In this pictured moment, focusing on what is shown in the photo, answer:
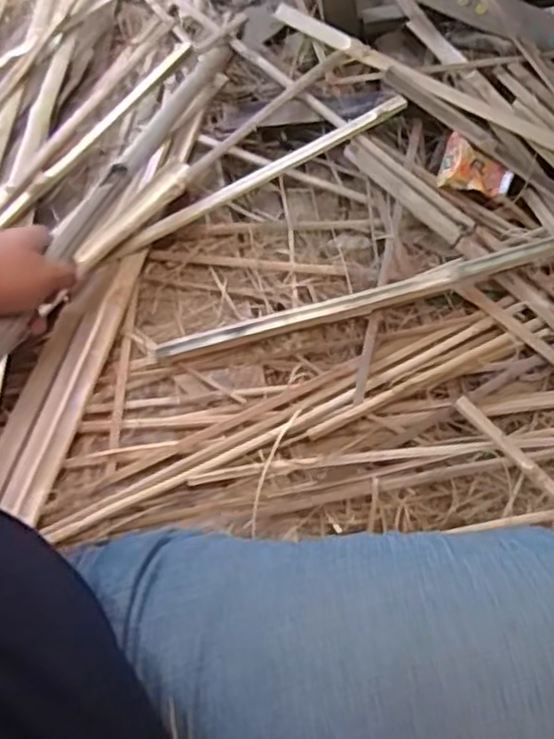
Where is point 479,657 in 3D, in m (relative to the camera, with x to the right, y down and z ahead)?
(0.085, 0.114, 0.293)

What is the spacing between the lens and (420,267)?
82.3 cm

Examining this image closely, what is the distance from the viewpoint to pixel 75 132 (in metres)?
0.892

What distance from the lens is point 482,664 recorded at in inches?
11.46

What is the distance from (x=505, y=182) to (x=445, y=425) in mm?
305

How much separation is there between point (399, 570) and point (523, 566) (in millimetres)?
59

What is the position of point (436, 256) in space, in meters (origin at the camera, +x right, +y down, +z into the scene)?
(0.198, -0.140, 0.823)

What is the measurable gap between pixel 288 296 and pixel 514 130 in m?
0.341

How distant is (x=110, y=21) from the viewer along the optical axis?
3.334 ft

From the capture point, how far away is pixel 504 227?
2.626 feet

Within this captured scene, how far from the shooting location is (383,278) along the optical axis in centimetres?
82.4

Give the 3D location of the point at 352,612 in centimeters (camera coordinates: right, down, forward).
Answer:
(3.9, 10.6, 33.6)

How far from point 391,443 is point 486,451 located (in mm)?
104

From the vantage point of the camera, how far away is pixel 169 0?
100.1cm

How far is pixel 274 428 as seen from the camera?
2.565ft

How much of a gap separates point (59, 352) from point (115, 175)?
0.222m

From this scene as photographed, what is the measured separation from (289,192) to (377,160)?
12.5 cm

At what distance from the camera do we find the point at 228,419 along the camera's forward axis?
797 mm
